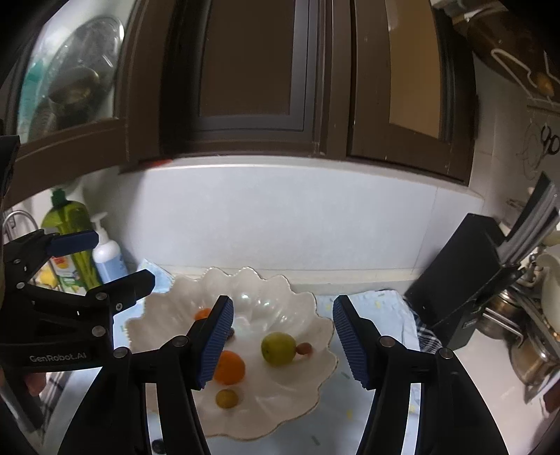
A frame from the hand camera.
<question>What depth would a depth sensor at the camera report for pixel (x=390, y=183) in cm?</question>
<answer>~32.4 centimeters.</answer>
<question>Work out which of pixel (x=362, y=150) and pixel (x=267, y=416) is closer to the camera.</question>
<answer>Pixel (x=267, y=416).</answer>
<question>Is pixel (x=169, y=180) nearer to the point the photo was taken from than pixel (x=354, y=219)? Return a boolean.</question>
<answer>True</answer>
